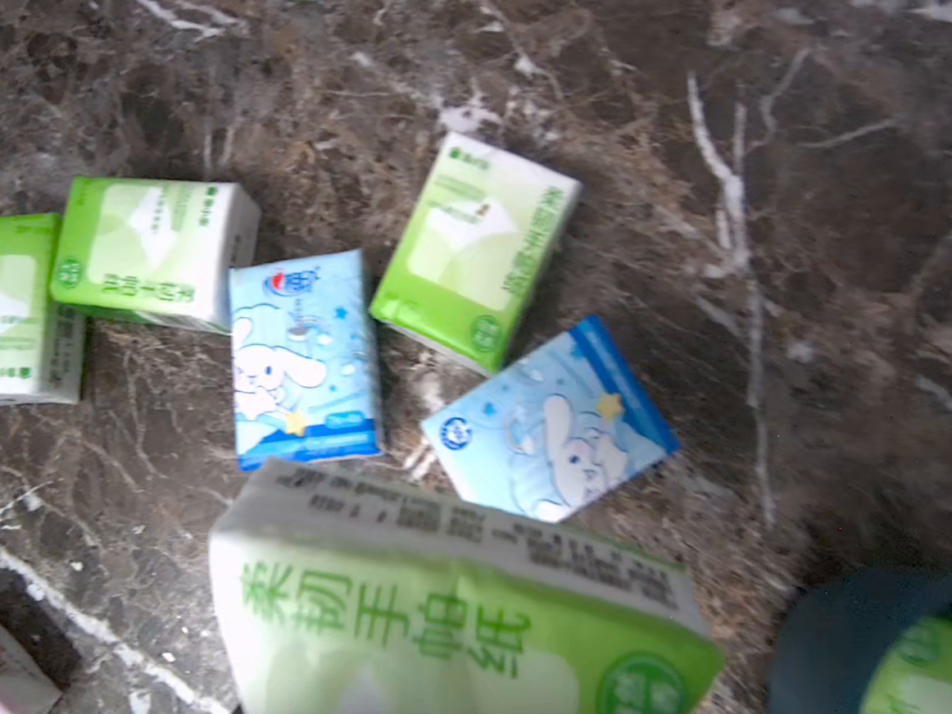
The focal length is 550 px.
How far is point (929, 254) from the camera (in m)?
0.207
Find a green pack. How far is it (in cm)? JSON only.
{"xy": [491, 213], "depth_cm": 20.0}
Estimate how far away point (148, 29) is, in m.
0.265
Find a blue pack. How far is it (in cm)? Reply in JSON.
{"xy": [306, 381], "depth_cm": 20.3}
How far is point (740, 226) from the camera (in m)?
0.217
